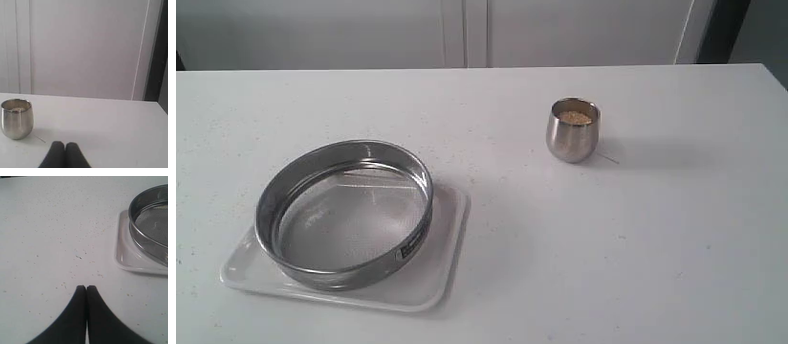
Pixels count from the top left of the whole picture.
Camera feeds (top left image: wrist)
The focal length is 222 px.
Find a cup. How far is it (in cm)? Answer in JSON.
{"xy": [16, 118], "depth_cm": 49.3}
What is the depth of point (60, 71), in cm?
103.9
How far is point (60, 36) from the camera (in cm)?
97.4
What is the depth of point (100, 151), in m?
0.495
